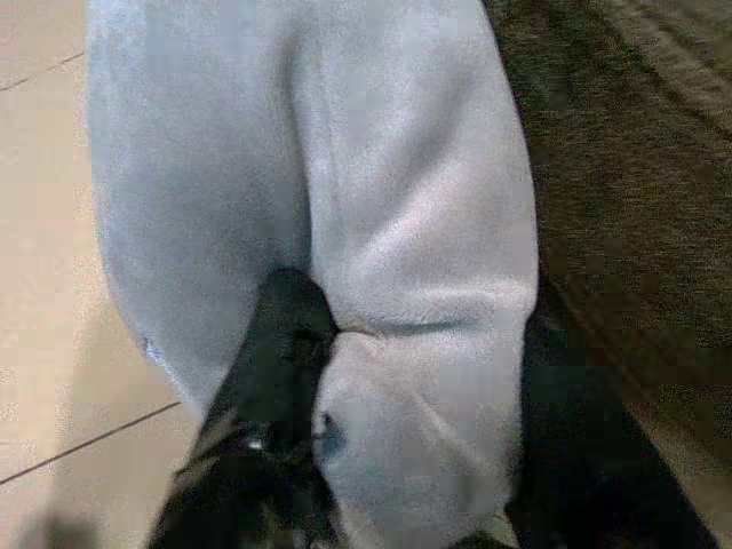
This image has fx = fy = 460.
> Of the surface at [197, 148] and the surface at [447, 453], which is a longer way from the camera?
surface at [197, 148]
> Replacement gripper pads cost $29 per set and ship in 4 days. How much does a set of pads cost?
A set of replacement gripper pads costs $29.
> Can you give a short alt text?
Close-up view of dark gripper fingers against soft, pale grey-blue cloth above a tiled floor.
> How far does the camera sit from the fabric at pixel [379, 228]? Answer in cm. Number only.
7.4
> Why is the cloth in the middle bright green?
The cloth in the middle isn't green; it's a pale bluish grey.
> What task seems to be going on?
A gripper seems to be handling a piece of soft cloth, perhaps to pick it up or move it.
